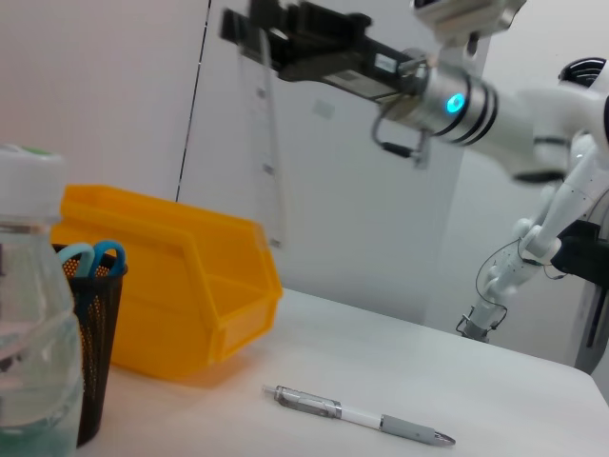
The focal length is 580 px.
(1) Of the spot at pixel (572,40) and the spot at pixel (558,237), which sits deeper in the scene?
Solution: the spot at pixel (572,40)
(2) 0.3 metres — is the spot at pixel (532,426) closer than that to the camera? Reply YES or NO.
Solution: NO
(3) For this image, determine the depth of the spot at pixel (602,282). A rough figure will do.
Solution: approx. 1.9 metres
